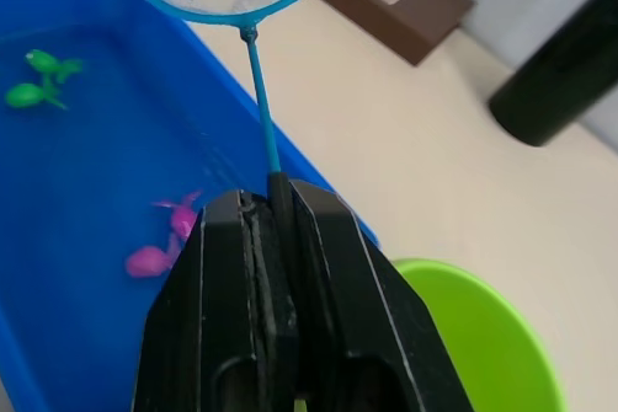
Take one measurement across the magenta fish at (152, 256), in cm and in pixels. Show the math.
Real size ≈ 1.7 cm
Edge pixels: (148, 246), (161, 274)
Size in pixels = √((161 - 148)² + (274 - 246)²) = 31 px
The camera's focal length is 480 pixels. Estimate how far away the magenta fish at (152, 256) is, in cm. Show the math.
Distance from the camera = focal length × real size / size in pixels = 480 × 1.7 / 31 = 26.3 cm
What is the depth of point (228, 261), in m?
0.065
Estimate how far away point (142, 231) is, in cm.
28.5
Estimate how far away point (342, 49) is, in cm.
51.1
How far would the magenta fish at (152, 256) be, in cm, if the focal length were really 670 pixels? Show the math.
Distance from the camera = focal length × real size / size in pixels = 670 × 1.7 / 31 = 36.7 cm
